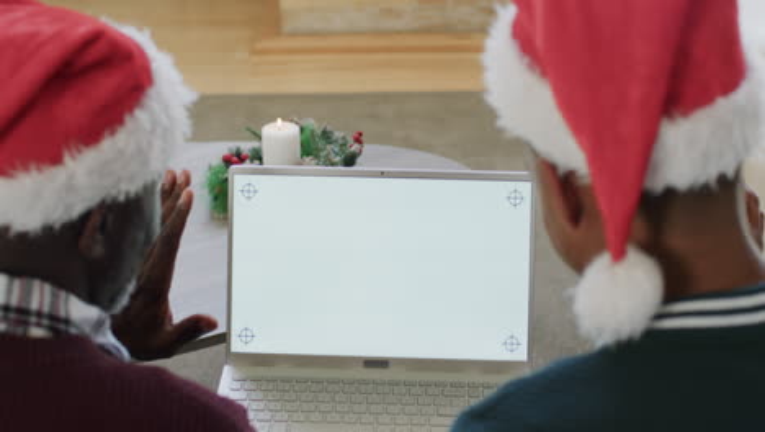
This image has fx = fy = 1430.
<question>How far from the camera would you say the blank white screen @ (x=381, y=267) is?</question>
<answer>Approximately 164 centimetres</answer>
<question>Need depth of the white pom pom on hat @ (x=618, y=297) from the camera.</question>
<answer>Approximately 120 centimetres</answer>
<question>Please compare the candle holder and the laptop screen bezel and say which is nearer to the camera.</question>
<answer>The laptop screen bezel</answer>
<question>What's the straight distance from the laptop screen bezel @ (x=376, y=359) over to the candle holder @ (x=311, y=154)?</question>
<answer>Approximately 44 centimetres</answer>
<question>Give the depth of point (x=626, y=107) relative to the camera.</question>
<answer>Approximately 118 centimetres</answer>
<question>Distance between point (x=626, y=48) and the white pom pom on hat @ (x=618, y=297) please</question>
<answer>Approximately 21 centimetres</answer>
